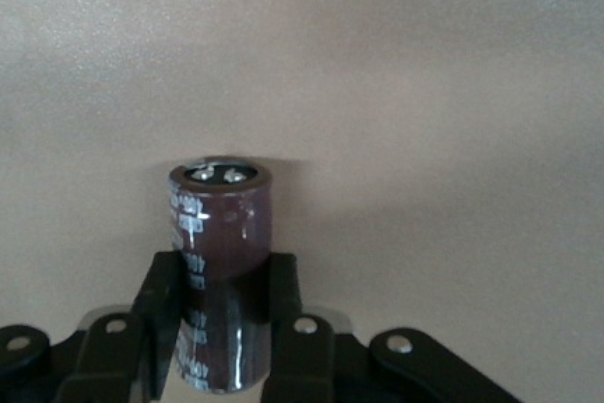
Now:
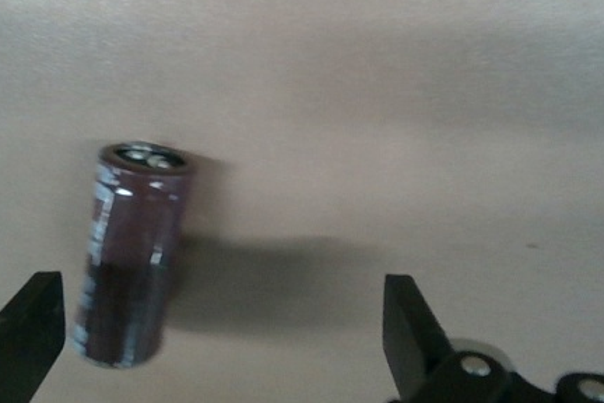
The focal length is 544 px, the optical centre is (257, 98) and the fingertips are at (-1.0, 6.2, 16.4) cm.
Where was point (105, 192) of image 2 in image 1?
[188, 221]
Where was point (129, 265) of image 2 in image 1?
[226, 287]
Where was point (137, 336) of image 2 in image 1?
[242, 357]
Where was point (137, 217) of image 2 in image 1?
[223, 240]
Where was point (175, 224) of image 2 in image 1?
[263, 239]
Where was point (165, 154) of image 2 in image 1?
[237, 166]
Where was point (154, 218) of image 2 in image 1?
[240, 238]
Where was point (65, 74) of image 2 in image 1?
[118, 101]
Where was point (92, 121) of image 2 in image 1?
[155, 143]
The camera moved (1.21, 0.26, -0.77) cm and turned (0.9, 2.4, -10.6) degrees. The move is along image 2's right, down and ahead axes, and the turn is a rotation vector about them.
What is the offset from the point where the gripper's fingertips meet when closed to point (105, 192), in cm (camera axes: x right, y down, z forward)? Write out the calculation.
In image 1: (188, 221)
Lens distortion: small
Corrected for the turn = (188, 221) rotated by (-0.9, -2.4, 10.6) degrees = (142, 214)
Disparity in x = 142 - 105 = 37 px
Pixels from centre = 142 - 257 = -115 px
Depth = (focal length · move right - pixels from centre · move ahead) / disparity = (544 · 1.21 - (-115) · (-0.77)) / 37 = (658.24 - 88.55) / 37 = 569.69 / 37 = 15.4 cm
Right of the camera = (x - centre x) · depth / focal length = (105 - 257) · 15.4 / 544 = -4.3 cm
Down from the camera = (y - centre y) · depth / focal length = (192 - 98) · 15.4 / 544 = 2.7 cm
Offset = (right, down, depth) - fingertips = (-4.3, 2.7, 15.4) - (-1.0, 6.2, 16.4) = (-3.3, -3.5, -1.0) cm
Would closing now pinch that exact spot? no
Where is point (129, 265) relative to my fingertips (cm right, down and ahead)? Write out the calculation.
In image 1: (226, 287)
Lens distortion: small
Corrected for the turn = (226, 287) rotated by (-0.9, -2.4, 10.6) degrees = (168, 286)
Disparity in x = 168 - 129 = 39 px
Pixels from centre = 168 - 257 = -89 px
Depth = (focal length · move right - pixels from centre · move ahead) / disparity = (544 · 1.21 - (-89) · (-0.77)) / 39 = (658.24 - 68.53) / 39 = 589.71 / 39 = 15.1 cm
Right of the camera = (x - centre x) · depth / focal length = (129 - 257) · 15.1 / 544 = -3.6 cm
Down from the camera = (y - centre y) · depth / focal length = (265 - 98) · 15.1 / 544 = 4.6 cm
Offset = (right, down, depth) - fingertips = (-3.6, 4.6, 15.1) - (-1.0, 6.2, 16.4) = (-2.6, -1.6, -1.3) cm
Would closing now pinch that exact spot? maybe
